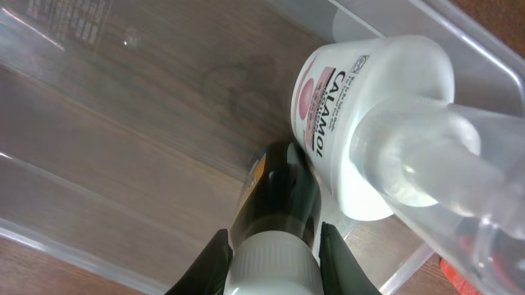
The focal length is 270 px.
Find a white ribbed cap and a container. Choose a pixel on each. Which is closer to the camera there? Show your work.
White ribbed cap: at (274, 266), depth ≈ 7.2 cm
Container: at (135, 135), depth ≈ 18.5 cm
Depths: 7.2 < 18.5
Closer to the camera: white ribbed cap
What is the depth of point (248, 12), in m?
0.158
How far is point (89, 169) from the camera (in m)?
0.193
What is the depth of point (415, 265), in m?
0.221
